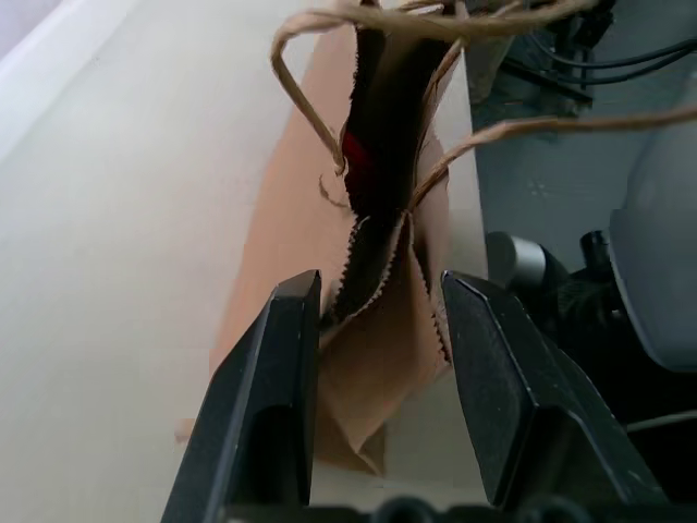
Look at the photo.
distance from the spot at pixel (32,59) to the spot at pixel (95,77) in inches? 1.9 in
How far is the spot at pixel (149,211) located from the spot at pixel (86,262) in inches? 1.9 in
Camera-to-spot at pixel (24,166) range in inches? 10.5 in
Along the optical axis, what's the offset from the spot at pixel (149,211) to the spot at pixel (95,77) in inches? 2.1 in
